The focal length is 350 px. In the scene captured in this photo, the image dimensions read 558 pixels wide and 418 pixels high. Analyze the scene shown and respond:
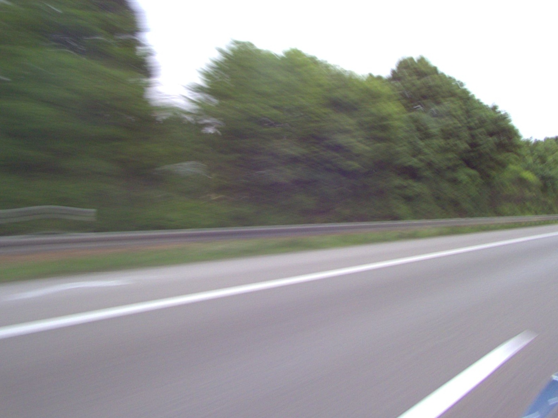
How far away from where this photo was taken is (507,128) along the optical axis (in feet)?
98.2

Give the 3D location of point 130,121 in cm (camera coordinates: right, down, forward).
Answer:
(-539, -307, 1273)

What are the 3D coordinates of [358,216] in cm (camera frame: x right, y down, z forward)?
(455, 38, 1999)

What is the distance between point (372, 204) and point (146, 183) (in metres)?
13.0

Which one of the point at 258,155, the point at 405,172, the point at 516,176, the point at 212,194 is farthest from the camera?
the point at 516,176

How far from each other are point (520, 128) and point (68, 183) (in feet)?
122

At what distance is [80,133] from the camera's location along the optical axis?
38.5ft

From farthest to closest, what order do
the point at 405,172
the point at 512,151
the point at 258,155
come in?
the point at 512,151 → the point at 405,172 → the point at 258,155

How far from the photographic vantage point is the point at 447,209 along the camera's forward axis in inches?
1074

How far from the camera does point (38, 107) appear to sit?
33.6 ft

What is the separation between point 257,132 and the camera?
16.0 metres

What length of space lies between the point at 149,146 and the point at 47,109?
11.9ft

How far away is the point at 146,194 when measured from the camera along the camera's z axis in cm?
1363

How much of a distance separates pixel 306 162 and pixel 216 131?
5.10 metres

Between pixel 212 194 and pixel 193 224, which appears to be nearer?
pixel 193 224

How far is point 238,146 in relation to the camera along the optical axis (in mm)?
14929

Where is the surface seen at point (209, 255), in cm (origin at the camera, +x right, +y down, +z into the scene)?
(-190, 123, 962)

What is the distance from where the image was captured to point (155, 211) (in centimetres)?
1263

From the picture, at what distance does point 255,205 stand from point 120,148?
19.2 feet

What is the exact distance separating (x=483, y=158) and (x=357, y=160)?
1712 centimetres

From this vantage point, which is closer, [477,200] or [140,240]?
[140,240]

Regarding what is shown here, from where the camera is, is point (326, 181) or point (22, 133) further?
point (326, 181)

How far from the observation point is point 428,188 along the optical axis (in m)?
26.1
